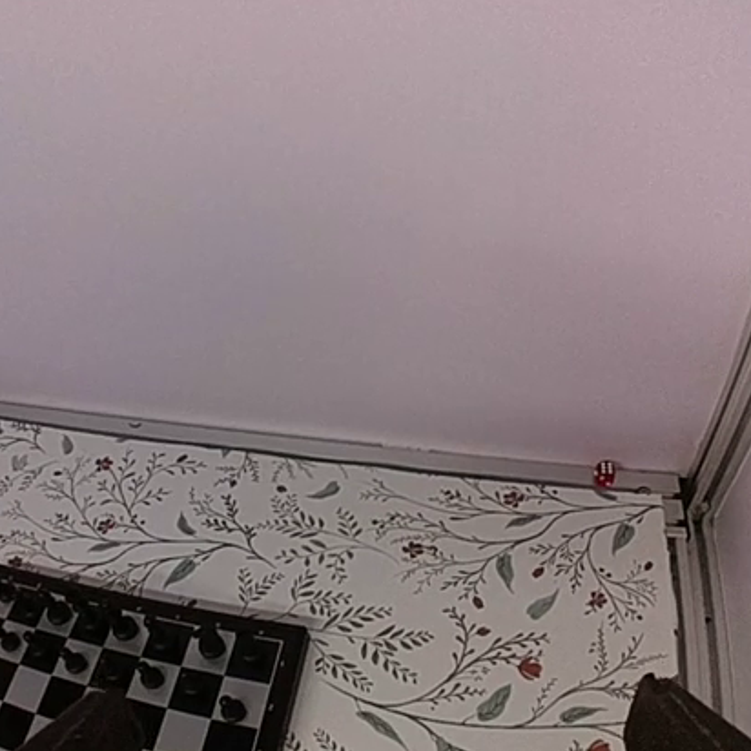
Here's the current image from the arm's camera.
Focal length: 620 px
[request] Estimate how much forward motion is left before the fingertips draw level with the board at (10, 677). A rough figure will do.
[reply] About 19 cm
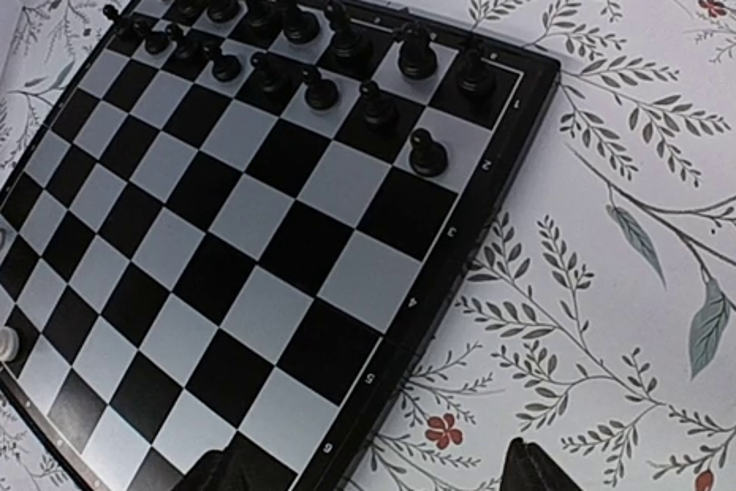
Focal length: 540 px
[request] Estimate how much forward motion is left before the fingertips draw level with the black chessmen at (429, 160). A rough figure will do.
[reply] About 14 cm
